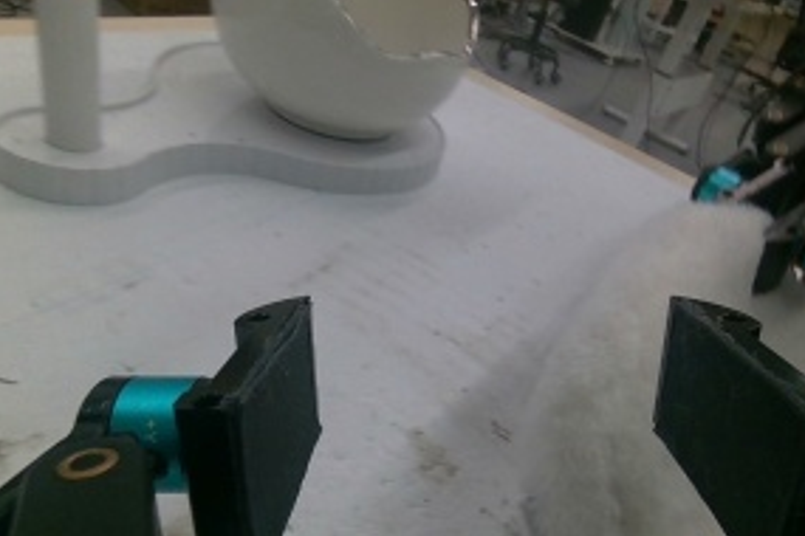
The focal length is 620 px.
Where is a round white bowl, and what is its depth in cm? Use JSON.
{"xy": [354, 60], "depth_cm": 27.8}
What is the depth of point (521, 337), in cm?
26.2
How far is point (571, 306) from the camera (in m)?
0.295
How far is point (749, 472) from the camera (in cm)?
8.2
